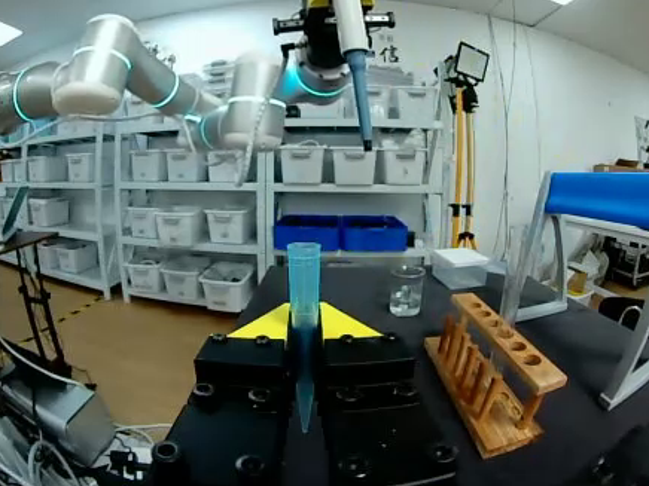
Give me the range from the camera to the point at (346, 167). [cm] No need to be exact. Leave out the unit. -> 185
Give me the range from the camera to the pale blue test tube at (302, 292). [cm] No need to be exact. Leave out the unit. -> 11
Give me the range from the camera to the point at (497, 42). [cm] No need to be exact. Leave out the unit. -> 218
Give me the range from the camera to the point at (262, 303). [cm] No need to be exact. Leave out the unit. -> 61
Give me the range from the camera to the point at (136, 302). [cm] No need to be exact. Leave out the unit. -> 216
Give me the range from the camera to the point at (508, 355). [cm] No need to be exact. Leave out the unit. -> 26
